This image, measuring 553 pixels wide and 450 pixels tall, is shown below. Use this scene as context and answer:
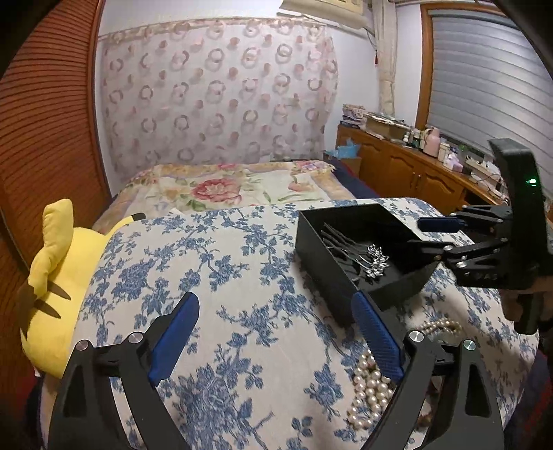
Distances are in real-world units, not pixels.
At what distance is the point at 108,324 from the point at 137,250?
12.2 centimetres

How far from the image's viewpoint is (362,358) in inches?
6.23

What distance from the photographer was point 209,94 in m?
1.542

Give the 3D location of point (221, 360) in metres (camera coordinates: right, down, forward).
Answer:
(-0.047, 0.106, 0.155)

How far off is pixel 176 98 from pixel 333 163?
58.56 inches

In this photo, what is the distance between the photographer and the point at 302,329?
0.186 meters

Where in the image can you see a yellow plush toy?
(59, 284)

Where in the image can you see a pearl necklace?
[372, 388]

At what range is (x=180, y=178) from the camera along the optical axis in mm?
1140

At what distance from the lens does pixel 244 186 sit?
3.619 feet

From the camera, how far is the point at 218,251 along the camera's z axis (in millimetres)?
267

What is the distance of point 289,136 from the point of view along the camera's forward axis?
78.48 inches

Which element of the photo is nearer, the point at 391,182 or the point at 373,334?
the point at 373,334

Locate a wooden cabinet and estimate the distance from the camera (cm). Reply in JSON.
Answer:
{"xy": [408, 166], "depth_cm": 132.6}

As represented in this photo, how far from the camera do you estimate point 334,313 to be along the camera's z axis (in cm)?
19.6

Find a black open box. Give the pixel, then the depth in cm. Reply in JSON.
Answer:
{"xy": [327, 289], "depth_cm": 20.4}

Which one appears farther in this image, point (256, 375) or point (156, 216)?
point (156, 216)

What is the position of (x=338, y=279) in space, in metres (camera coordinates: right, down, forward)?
(0.055, 0.039, 0.180)

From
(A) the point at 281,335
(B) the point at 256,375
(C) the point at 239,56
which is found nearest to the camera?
(B) the point at 256,375

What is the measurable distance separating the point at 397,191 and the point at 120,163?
2.534 metres

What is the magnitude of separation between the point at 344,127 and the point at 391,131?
63.9 cm

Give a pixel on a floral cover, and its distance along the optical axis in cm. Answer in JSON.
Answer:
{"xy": [228, 187], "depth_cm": 108.2}
